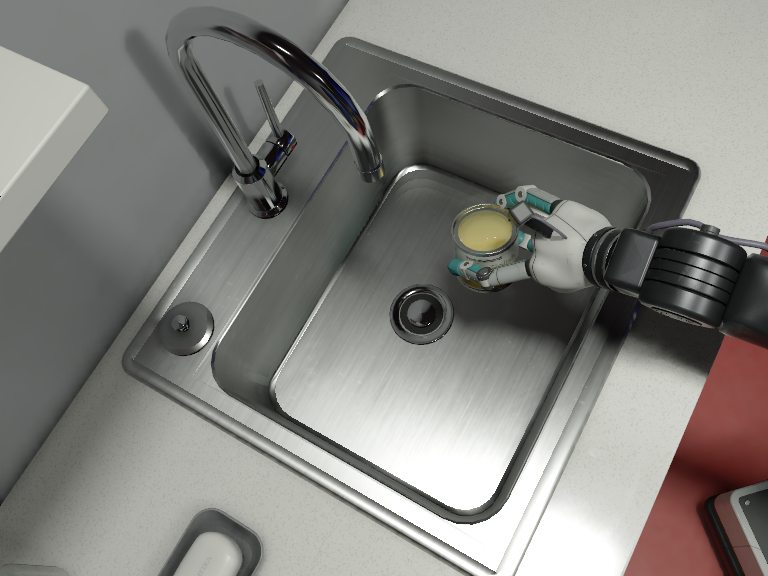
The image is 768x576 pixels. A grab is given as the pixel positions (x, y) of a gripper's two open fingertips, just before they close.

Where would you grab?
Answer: [[250, 155], [284, 182]]

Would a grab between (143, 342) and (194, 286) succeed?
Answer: No

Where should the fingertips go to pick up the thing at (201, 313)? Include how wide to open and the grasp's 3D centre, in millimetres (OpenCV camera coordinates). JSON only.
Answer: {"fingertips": [[162, 358], [212, 300]], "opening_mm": 90, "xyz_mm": [-235, 49, 834]}

